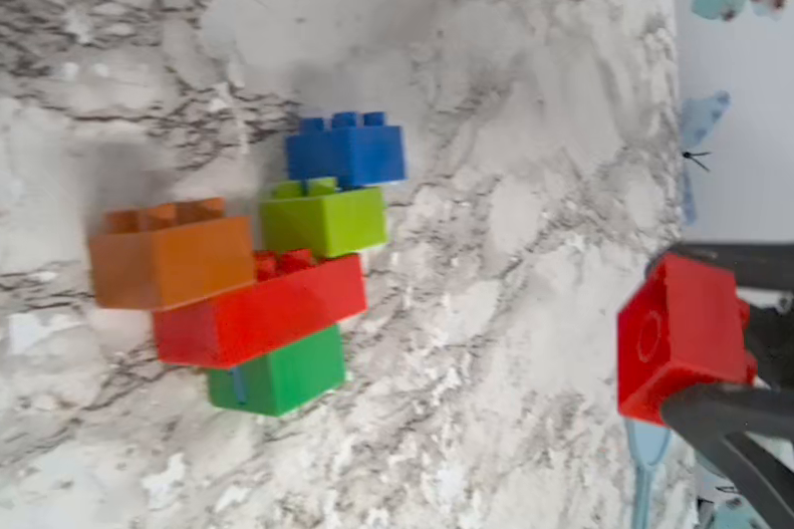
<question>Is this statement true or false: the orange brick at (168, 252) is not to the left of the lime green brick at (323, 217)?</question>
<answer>false</answer>
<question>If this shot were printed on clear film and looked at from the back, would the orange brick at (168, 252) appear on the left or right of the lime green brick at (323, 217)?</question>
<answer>right</answer>
